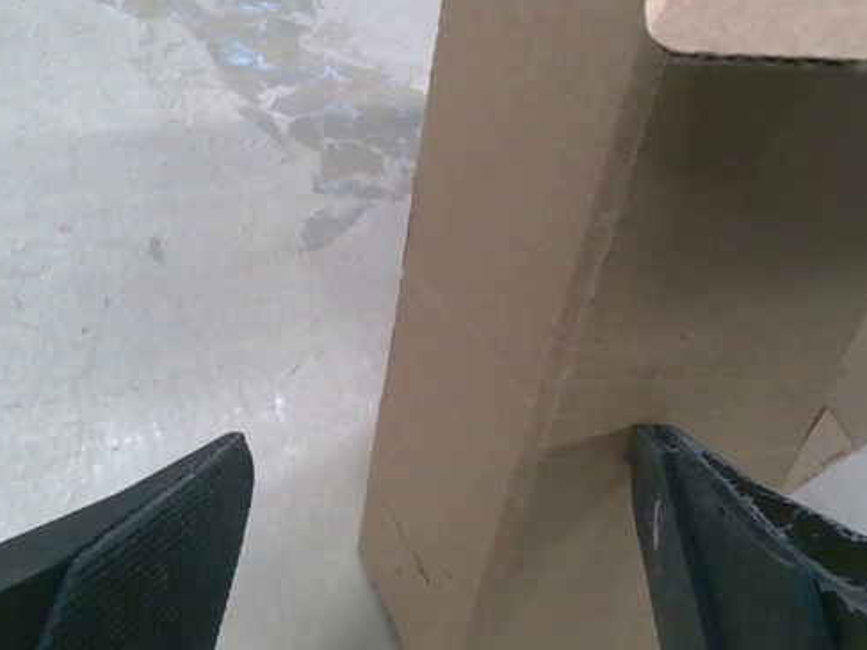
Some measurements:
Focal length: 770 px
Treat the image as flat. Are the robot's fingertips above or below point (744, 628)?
Above.
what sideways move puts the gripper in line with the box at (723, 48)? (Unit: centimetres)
3.3 centimetres right.
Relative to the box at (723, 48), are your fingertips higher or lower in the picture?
Lower.
